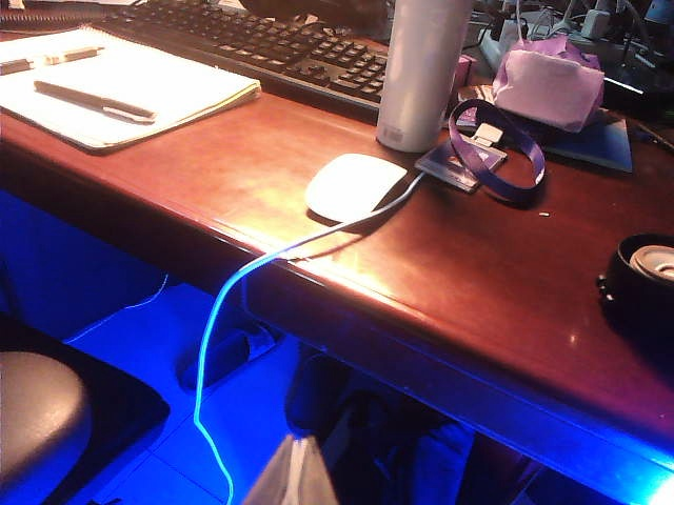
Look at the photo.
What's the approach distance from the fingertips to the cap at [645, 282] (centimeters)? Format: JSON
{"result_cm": 17.5}

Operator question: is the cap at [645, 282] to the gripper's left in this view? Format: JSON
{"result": false}

